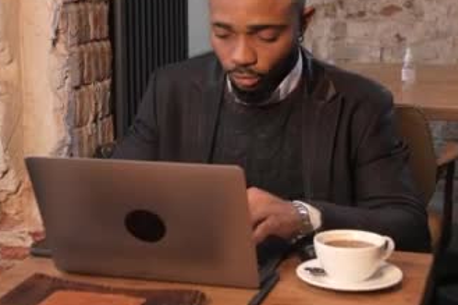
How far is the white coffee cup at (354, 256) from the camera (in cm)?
137.9
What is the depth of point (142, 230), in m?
1.377
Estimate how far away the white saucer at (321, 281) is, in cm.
139.8
